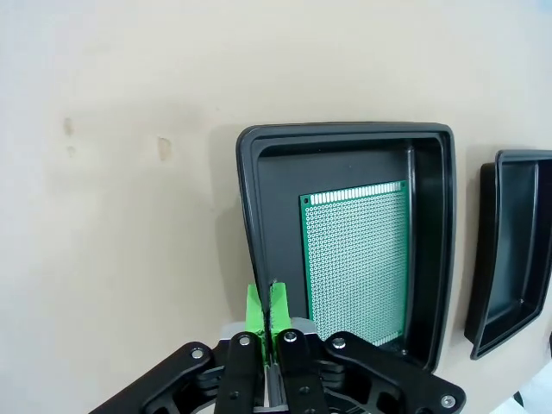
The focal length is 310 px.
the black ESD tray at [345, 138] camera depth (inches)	5.7
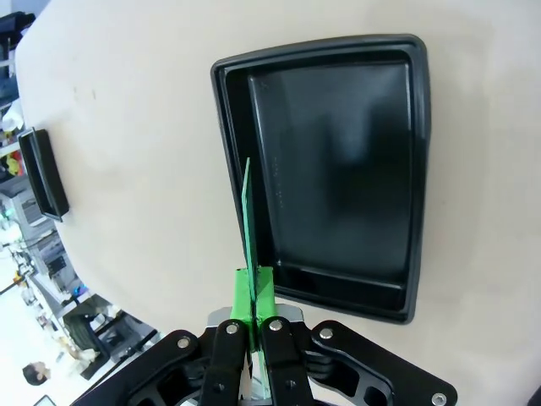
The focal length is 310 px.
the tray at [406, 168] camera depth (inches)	7.2
